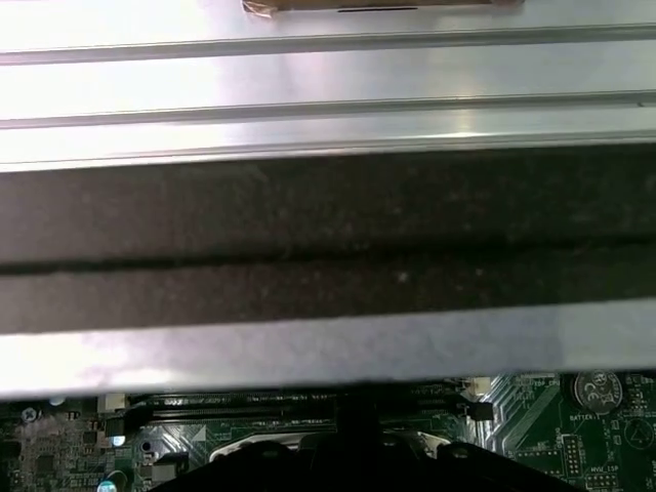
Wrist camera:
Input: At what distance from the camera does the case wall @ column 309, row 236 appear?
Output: The depth of the case wall @ column 309, row 236 is 3.2 cm.
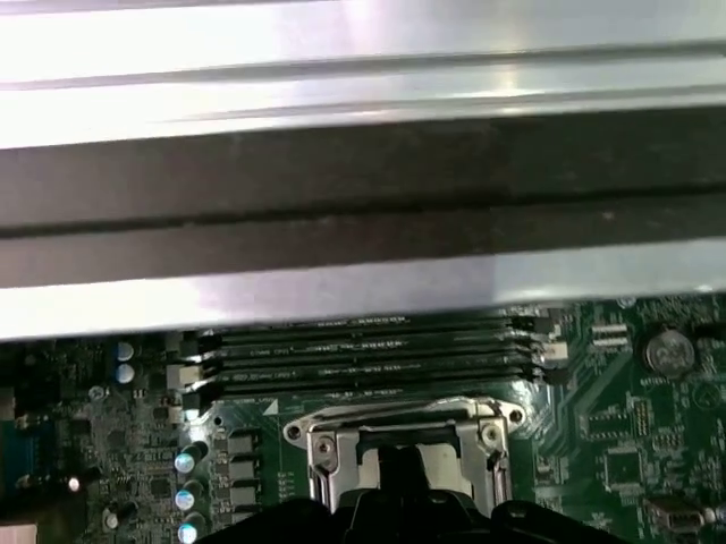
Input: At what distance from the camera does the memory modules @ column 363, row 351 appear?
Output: The depth of the memory modules @ column 363, row 351 is 18.9 cm.
